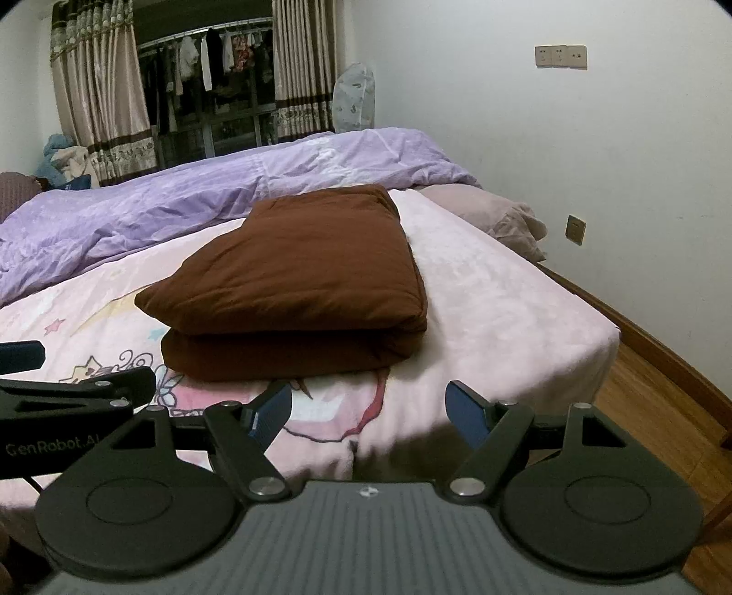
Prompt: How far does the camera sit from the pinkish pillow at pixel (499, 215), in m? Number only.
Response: 0.657

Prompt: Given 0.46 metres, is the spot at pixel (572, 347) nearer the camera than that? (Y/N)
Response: Y

